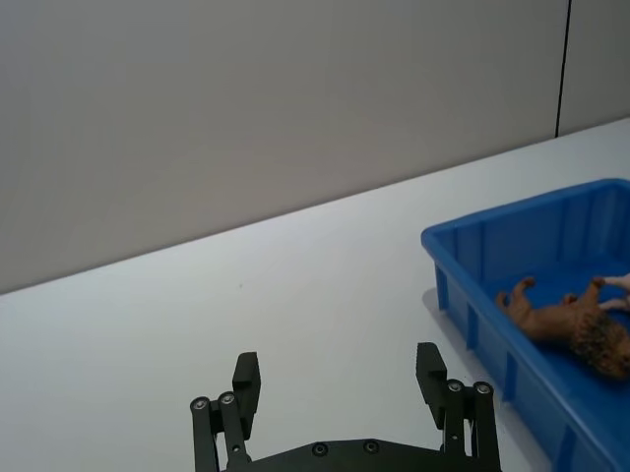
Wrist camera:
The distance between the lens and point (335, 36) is 17.8 inches.
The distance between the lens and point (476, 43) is 19.4 inches.
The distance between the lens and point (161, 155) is 18.2 inches.
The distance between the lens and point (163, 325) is 14.3 inches.
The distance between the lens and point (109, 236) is 19.2 inches.
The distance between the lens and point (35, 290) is 17.9 inches.
